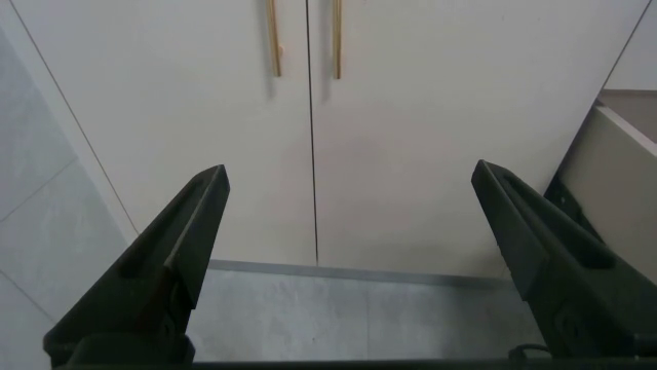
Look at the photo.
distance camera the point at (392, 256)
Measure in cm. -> 68.9 cm.
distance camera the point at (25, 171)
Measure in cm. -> 50.6 cm.
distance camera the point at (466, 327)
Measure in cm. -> 73.4 cm.
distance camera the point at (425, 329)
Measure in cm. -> 73.3 cm.
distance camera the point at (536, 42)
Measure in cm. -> 40.6 cm.
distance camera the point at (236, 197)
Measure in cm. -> 62.1 cm.
